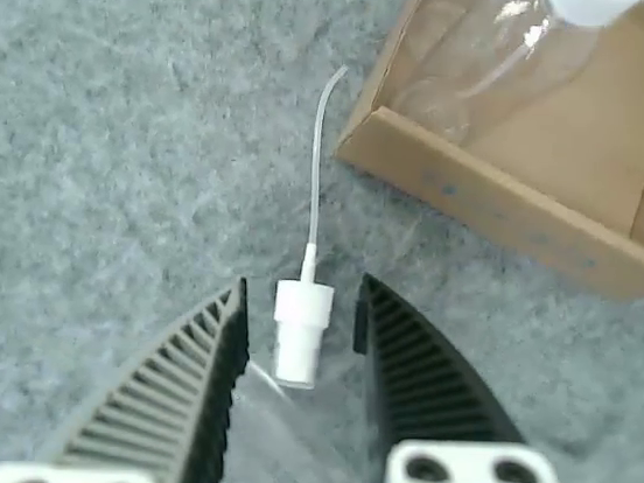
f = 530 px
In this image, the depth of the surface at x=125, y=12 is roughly 241 millimeters.
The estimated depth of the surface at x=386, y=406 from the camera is 93 millimeters.
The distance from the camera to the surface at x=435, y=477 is 77 millimeters.
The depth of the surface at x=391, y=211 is 244 millimeters.
